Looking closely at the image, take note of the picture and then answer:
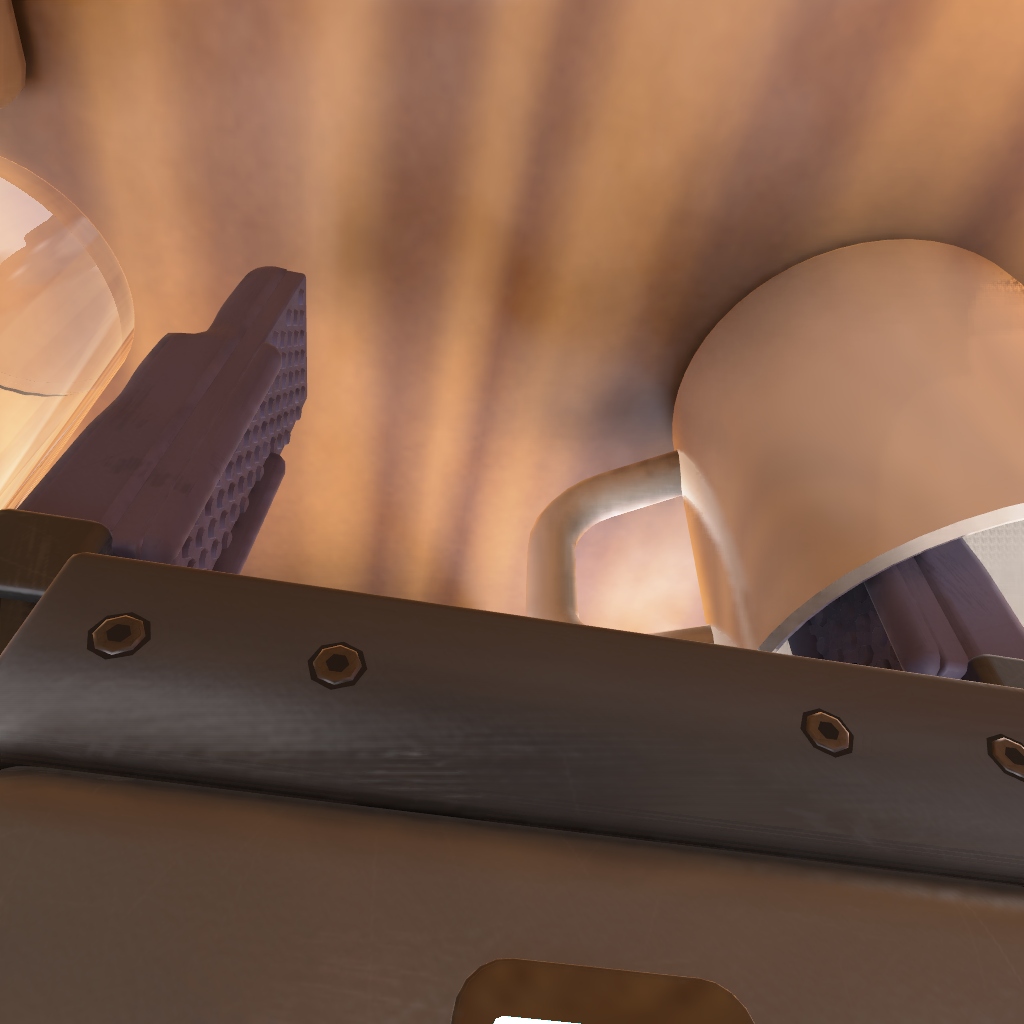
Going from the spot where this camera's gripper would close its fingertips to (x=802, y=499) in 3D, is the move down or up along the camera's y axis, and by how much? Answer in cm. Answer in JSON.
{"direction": "down", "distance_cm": 2.5}

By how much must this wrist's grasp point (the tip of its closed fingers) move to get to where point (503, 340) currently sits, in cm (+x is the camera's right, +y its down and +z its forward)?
(-0.8, -1.4, 2.8)

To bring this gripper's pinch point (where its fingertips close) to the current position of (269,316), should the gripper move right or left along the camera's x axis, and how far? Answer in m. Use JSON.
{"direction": "left", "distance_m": 0.047}

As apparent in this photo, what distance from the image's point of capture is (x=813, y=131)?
0.147 metres

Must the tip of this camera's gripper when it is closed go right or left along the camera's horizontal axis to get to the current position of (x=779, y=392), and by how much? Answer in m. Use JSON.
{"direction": "right", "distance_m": 0.043}

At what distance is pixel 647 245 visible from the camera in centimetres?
16.3

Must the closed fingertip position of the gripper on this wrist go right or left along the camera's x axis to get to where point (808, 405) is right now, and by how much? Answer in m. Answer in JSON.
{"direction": "right", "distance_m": 0.045}

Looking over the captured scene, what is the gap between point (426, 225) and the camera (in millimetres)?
161

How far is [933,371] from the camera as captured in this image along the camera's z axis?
0.116 meters

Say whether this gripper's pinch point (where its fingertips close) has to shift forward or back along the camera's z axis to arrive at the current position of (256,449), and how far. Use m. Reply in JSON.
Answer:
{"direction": "back", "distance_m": 0.029}

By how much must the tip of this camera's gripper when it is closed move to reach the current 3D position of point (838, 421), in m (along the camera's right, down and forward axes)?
(0.047, 0.012, -0.031)

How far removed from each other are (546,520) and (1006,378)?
9.1 centimetres

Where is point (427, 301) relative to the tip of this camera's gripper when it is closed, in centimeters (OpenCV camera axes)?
(-2.6, -2.2, 2.2)

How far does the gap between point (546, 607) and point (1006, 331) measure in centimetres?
9.3

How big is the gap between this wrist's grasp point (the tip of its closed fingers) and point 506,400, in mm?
40

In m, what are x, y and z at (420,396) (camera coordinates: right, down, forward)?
(-0.024, -0.030, 0.190)

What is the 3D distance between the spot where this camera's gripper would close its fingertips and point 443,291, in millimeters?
38

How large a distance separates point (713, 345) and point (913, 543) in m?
0.082

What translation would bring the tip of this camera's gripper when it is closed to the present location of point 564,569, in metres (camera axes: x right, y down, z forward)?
(0.005, 0.039, 0.006)

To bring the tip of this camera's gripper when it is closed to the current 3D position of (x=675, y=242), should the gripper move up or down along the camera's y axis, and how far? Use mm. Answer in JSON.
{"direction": "up", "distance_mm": 32}
